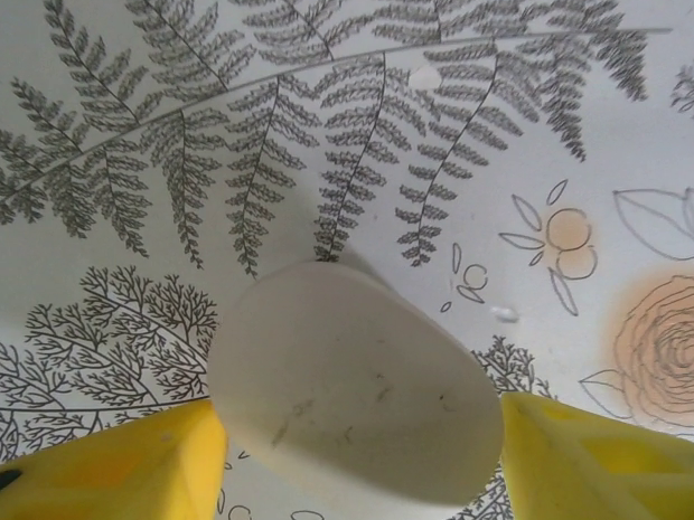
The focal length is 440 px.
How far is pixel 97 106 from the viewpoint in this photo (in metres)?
0.098

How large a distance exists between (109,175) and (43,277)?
2.9cm

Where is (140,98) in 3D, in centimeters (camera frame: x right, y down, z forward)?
(-4.7, -3.6, 9.8)

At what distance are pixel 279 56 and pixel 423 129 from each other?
3.6 cm

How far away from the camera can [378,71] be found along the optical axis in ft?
0.322

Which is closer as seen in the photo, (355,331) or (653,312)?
(355,331)

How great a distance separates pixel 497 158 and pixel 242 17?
6.6 centimetres

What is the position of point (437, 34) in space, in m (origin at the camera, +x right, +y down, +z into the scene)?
(0.020, -0.051, 0.097)

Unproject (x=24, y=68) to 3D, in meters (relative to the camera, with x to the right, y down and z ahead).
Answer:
(-0.072, -0.043, 0.097)

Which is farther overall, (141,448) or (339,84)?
(339,84)

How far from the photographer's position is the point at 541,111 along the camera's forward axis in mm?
99

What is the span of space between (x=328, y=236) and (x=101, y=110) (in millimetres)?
59

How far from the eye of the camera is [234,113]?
0.099 metres

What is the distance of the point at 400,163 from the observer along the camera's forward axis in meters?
0.100

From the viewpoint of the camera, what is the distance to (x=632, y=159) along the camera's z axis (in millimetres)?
100

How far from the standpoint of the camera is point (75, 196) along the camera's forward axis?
100 mm

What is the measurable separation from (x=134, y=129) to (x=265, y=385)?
65 mm

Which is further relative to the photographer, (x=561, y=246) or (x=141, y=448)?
(x=561, y=246)

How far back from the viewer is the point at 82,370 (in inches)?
4.09

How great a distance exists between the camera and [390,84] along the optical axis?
0.323 ft
